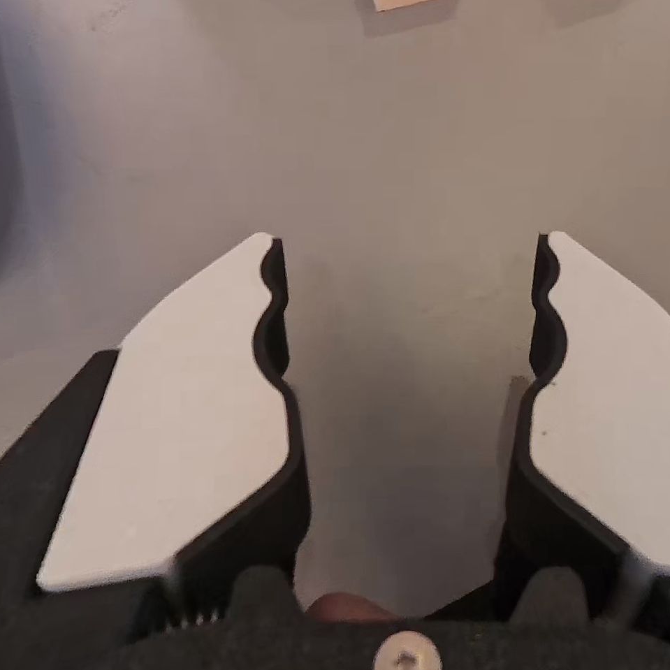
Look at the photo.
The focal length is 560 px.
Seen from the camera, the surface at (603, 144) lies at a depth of 0.190 meters.
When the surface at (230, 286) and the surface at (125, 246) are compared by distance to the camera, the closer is the surface at (230, 286).
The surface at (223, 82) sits 0.231 meters from the camera.
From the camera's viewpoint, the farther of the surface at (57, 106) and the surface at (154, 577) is the surface at (57, 106).
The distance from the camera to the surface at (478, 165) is 0.196 meters.
